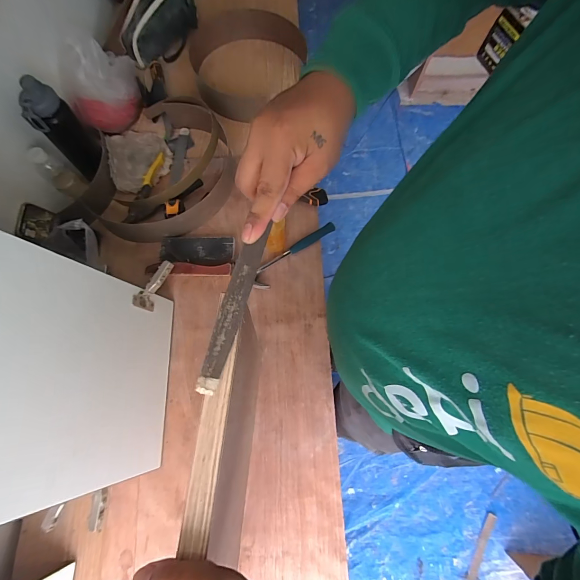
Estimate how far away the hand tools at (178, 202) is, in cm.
80.0
